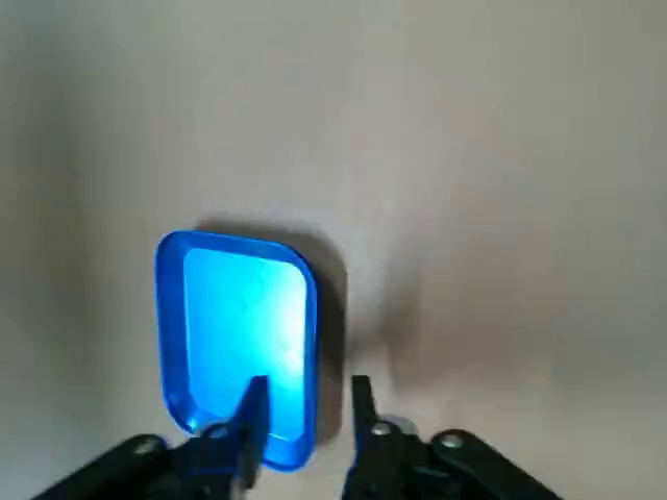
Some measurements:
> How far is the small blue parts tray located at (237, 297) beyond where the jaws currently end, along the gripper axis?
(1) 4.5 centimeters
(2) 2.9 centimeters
(2)
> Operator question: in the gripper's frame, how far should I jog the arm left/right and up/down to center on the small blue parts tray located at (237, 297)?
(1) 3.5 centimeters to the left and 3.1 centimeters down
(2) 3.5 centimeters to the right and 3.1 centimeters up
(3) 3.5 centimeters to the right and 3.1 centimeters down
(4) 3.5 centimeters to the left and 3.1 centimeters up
(4)
